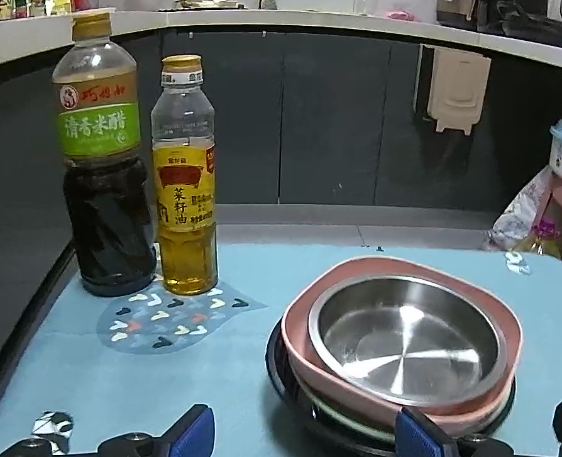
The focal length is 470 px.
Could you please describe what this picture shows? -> Two bottles of dark and golden liquid stand on a light blue surface near a stack of basins topped by a shiny metal bowl, with dark panels behind them.
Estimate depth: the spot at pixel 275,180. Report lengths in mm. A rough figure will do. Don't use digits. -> One thousand five hundred sixty-six millimetres.
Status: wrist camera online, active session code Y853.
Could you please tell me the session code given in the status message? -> Y853
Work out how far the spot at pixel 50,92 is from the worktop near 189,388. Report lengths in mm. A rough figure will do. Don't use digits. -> Four hundred ninety-seven millimetres.
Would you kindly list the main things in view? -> Two bottles, stacked basins, metal bowl, blue surface, gripper parts
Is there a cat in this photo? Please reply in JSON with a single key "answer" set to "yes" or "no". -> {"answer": "no"}
